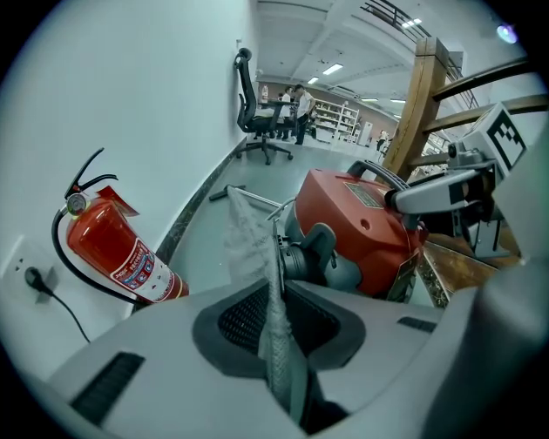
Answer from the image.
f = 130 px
How far is the surface at 267,203 beyond the surface at 174,223 as seen from the camera?
Answer: 23.1 cm
what's the gap in depth from the surface at 176,269 to the surface at 228,115
Answer: 58.2 cm
Is the surface at 274,151 at less than 100 cm from the camera? (Y/N)
Answer: N
Is the grey inlet port at pixel 315,254 less than 6 cm from the camera? (Y/N)
Answer: N
Could you estimate how far the surface at 373,199 is from the camera?
Answer: 16.0 cm
